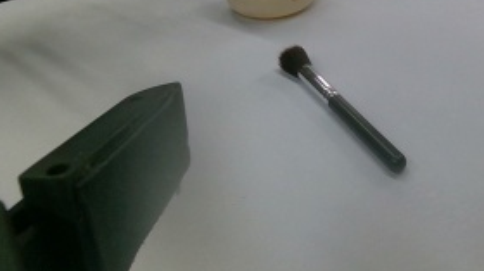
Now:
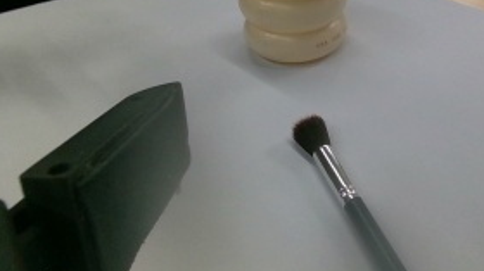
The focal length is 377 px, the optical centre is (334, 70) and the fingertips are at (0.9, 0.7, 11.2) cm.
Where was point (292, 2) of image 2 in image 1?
out of view
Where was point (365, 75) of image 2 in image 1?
[337, 21]
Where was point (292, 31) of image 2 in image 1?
out of view
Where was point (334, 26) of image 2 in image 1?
out of view
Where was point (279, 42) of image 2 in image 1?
out of view
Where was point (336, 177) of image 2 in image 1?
[319, 84]
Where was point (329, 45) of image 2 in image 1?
[303, 0]
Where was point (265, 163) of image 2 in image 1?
[257, 87]
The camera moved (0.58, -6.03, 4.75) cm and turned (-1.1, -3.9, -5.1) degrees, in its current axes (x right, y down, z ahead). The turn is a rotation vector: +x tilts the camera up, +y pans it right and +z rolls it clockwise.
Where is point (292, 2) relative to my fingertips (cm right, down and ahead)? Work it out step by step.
Match in image 1: out of view, so can't triangulate
Estimated depth ≈ 31.7 cm
Right of the camera = (x - centre x) * depth / focal length = (292 - 334) * 31.7 / 377 = -3.5 cm
Down from the camera = (y - centre y) * depth / focal length = (2 - 70) * 31.7 / 377 = -5.7 cm
From the fingertips = (right, down, depth) - fingertips = (-3.5, -5.7, 31.7) - (0.9, 0.7, 11.2) = (-4.4, -6.4, 20.5) cm
Between the fingers? no
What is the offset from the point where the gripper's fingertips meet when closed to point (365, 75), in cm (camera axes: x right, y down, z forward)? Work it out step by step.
Match in image 1: (337, 21)
Lens distortion: small
With the camera's turn undone = (337, 21) rotated by (1.1, 3.9, 5.1) degrees = (367, 15)
Parallax in y = 15 - 75 = -60 px
Pixels from centre = 15 - 70 = -55 px
Depth = (focal length * move down - pixels from centre * move ahead) / parallax = (377 * (-6.03) - (-55) * 4.75) / (-60) = (-2273.31 - (-261.25)) / (-60) = -2012.06 / (-60) = 33.5 cm
Right of the camera = (x - centre x) * depth / focal length = (365 - 334) * 33.5 / 377 = 2.8 cm
Down from the camera = (y - centre y) * depth / focal length = (75 - 70) * 33.5 / 377 = 0.4 cm
From the fingertips = (right, down, depth) - fingertips = (2.8, 0.4, 33.5) - (0.9, 0.7, 11.2) = (1.9, -0.3, 22.3) cm
Between the fingers? no
